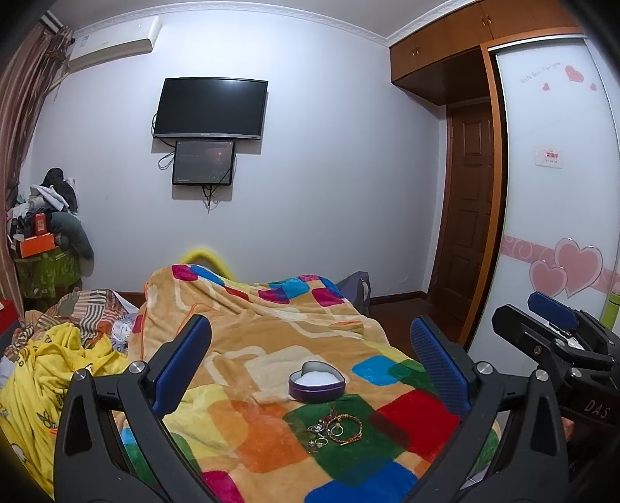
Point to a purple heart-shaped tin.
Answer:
[317,381]

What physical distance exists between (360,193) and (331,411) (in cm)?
163.5

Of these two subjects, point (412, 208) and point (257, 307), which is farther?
point (412, 208)

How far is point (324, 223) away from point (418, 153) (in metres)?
1.115

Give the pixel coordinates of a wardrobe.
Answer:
(554, 193)

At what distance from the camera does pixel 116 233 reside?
1218 millimetres

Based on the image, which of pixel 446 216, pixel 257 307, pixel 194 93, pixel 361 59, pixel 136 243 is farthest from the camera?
pixel 446 216

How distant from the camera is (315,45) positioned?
1.347 meters

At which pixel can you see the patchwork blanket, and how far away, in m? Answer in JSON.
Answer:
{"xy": [252, 348], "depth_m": 0.487}

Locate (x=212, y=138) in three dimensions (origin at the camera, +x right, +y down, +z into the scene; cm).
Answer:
(-60.9, -69.0, 127.8)

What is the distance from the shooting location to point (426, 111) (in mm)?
1807

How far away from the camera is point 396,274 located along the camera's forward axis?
6.874 feet

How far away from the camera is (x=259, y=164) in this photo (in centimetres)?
147.0

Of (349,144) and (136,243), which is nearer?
(136,243)

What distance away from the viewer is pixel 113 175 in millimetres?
1125

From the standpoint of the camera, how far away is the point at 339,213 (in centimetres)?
174.3

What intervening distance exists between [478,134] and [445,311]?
1653 millimetres

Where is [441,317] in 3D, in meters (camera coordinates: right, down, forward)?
(1.185, 0.615, 1.866)

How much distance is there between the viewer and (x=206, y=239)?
146.7 cm

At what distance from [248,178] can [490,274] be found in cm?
155.4
